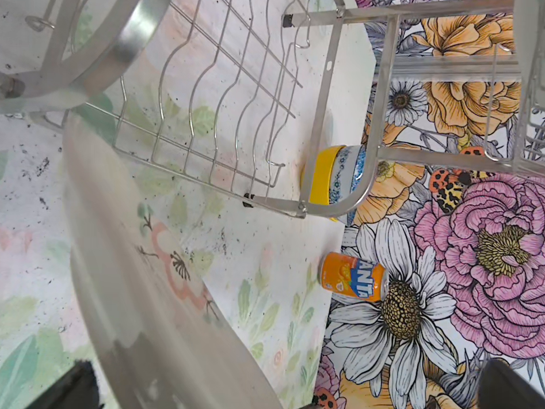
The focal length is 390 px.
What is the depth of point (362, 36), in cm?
81.1
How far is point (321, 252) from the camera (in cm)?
71.4
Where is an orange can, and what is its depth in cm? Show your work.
Position in the image: (353, 276)
Opposite edges: (319, 267), (387, 286)
Size in pixels = √((387 − 319)² + (286 − 267)²) = 71 px
Physical size ≈ 12.1 cm
Distance from the camera = focal length × physical size / size in pixels = 390 × 12.1 / 71 = 66.5 cm
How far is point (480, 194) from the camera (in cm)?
80.2
